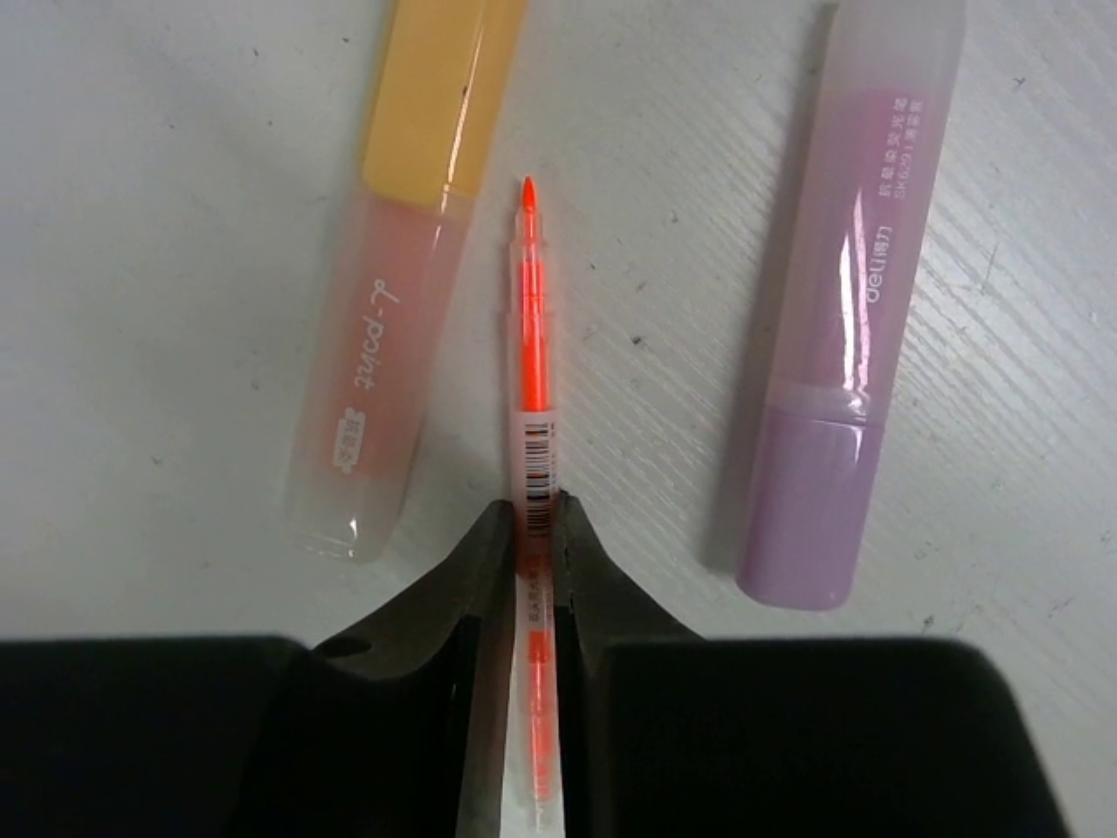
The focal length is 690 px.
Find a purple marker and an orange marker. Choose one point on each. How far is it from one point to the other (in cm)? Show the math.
Purple marker: at (894, 53), depth ≈ 12.5 cm
Orange marker: at (529, 330), depth ≈ 14.0 cm
Offset across the image ≈ 8.4 cm
Depth offset = 14.0 − 12.5 = 1.5 cm
Straight-line distance = √(offset across the image² + depth offset²) = √(8.4² + 1.5²) = 8.5 cm
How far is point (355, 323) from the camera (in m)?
0.132
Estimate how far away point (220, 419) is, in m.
0.147
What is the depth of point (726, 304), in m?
0.141
